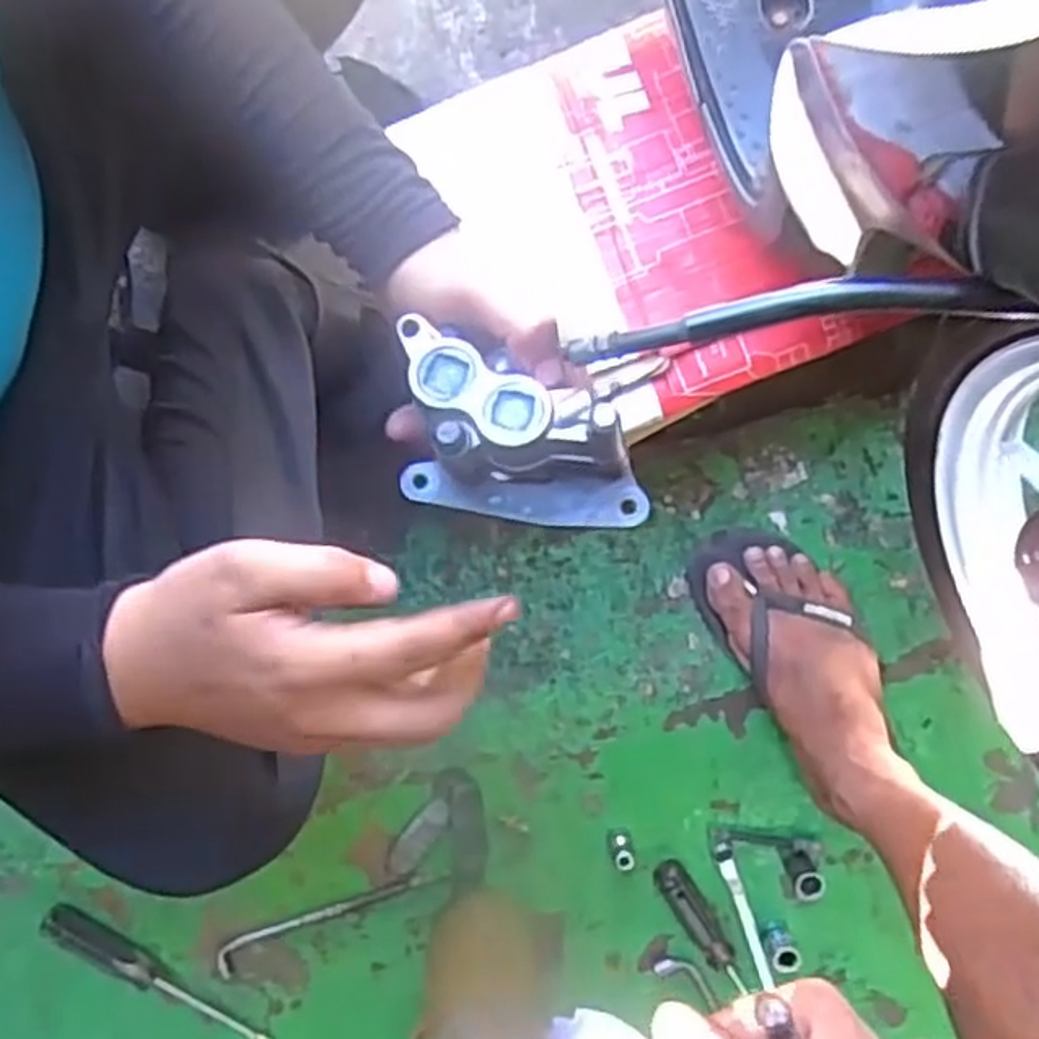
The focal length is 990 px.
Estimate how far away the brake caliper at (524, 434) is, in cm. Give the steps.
Opposite edges: (406, 466), (651, 513)
Real size across the line of sight ≈ 10.8 cm
Size in the image = √((651 − 406)² + (513 − 466)²) = 249 px
Distance from the camera = focal length × real size ÷ size in the image = 990 × 10.8 ÷ 249 = 42.9 cm
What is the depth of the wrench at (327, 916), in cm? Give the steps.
Opposite edges: (222, 977), (446, 874)
Real size across the line of sight ≈ 21.5 cm
Size in the image = √((446 − 222)² + (977 − 874)²) = 247 px
Distance from the camera = focal length × real size ÷ size in the image = 990 × 21.5 ÷ 247 = 86.2 cm
